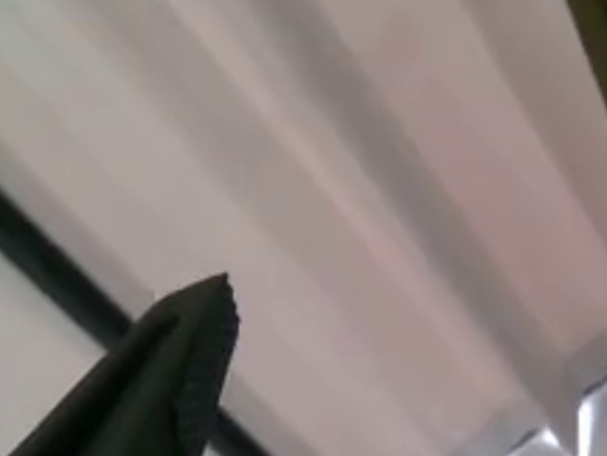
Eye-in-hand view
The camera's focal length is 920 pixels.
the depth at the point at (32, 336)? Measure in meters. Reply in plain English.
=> The distance between the camera and the point at (32, 336) comes out to 1.25 m.
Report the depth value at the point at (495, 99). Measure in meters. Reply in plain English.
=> The point at (495, 99) appears at a camera distance of 1.28 m.
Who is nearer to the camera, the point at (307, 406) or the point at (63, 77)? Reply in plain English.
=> Looking at the point at (307, 406) and the point at (63, 77), what sits nearer the lens is the point at (63, 77).
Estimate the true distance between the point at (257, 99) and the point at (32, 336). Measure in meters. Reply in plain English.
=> Measured in 3D, the distance from the point at (257, 99) to the point at (32, 336) is 0.41 m.
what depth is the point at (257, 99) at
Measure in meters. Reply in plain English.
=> The point at (257, 99) appears at a camera distance of 1.22 m.
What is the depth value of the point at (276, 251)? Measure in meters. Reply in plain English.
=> From the viewpoint of this photo, the point at (276, 251) is 1.31 m away.
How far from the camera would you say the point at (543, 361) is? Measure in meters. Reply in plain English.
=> The estimated depth of the point at (543, 361) from the camera is 1.45 m.
